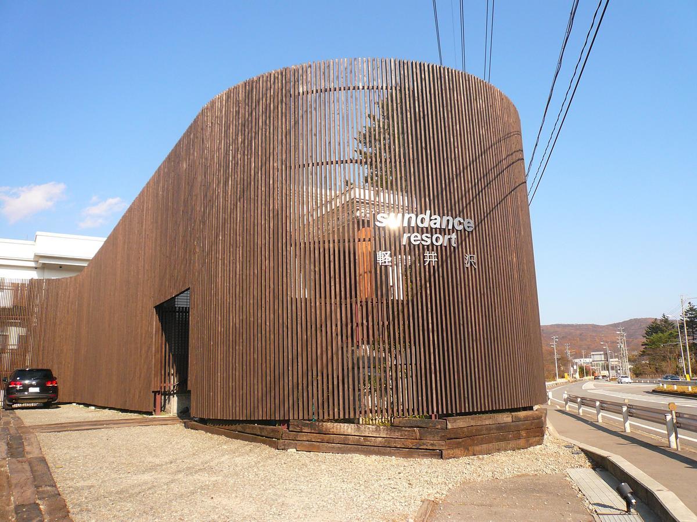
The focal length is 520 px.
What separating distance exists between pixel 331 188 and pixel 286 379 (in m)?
3.75

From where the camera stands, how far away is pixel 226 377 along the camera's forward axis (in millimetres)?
10852

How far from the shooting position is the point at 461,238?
412 inches

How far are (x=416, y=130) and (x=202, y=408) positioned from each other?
749 centimetres

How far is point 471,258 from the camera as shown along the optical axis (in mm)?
10500

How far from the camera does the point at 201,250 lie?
1241cm

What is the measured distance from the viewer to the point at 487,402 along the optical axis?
32.7ft

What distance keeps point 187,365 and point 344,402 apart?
8679 mm

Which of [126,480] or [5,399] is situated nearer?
[126,480]

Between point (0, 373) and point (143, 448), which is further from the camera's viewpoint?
point (0, 373)

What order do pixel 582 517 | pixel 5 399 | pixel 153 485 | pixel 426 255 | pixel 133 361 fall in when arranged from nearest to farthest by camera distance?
pixel 582 517, pixel 153 485, pixel 426 255, pixel 133 361, pixel 5 399

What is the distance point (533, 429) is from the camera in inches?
403

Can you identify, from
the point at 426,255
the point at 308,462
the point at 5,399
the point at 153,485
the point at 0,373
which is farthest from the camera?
the point at 0,373

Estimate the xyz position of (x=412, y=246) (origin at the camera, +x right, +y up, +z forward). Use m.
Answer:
(1.23, 0.27, 10.09)

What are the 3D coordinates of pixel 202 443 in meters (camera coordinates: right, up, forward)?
(-2.91, -3.63, 10.45)

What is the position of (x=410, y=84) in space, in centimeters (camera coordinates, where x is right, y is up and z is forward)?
(127, 359, 1068)

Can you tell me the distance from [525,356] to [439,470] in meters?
3.73

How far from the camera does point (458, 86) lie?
11109 mm

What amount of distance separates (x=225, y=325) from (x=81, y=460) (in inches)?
142

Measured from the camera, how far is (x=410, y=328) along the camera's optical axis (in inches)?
384

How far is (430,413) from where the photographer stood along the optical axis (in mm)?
9453

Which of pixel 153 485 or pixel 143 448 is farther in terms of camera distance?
pixel 143 448

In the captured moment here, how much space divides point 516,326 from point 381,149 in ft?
15.0
